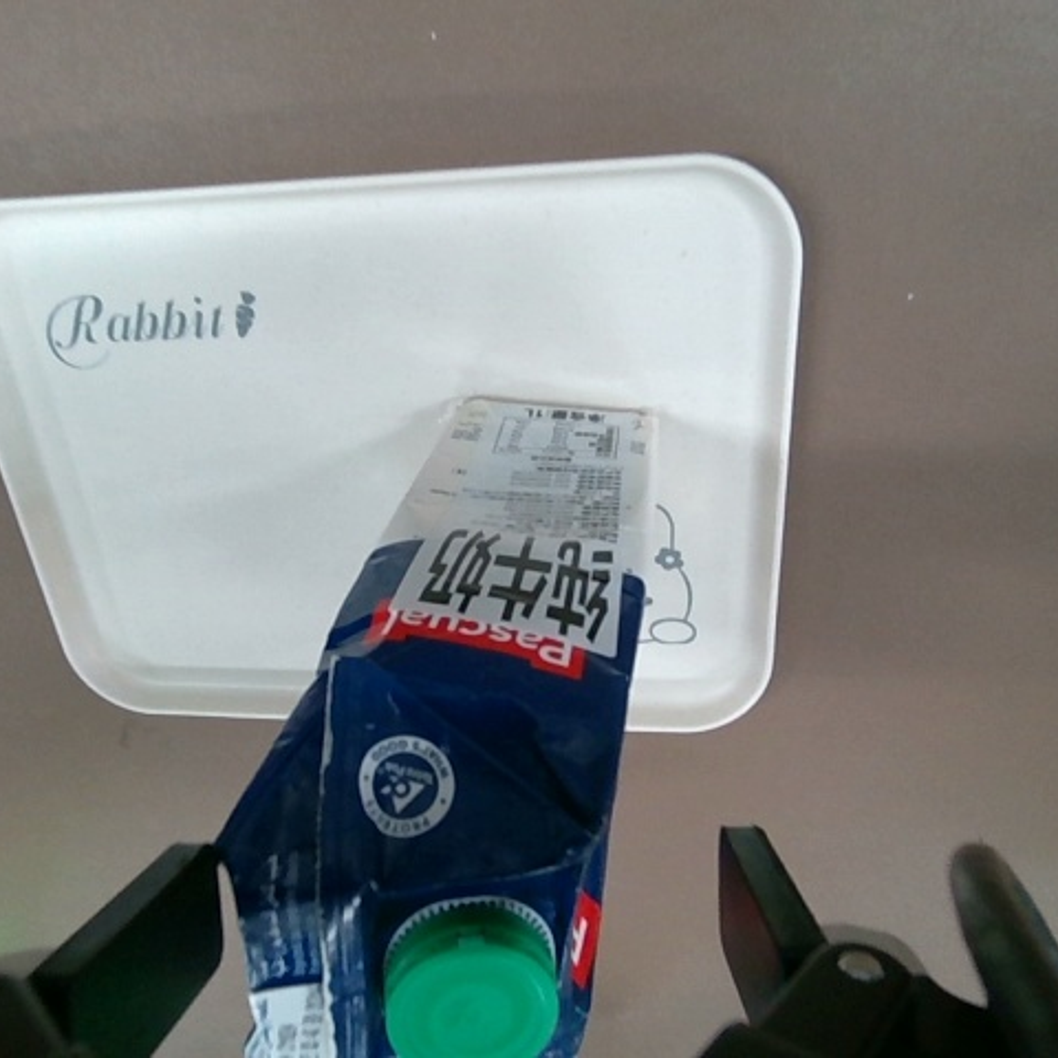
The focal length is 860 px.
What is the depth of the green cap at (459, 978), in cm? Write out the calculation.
True size ≈ 2.5 cm
Endpoints: (384, 978), (556, 978)
Size in pixels = 556 - 384 = 172 px
Depth = focal length · true size / size in pixels = 860 · 2.5 / 172 = 12.5 cm
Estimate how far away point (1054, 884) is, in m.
0.379
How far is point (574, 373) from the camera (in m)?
0.302
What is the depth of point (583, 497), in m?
0.227
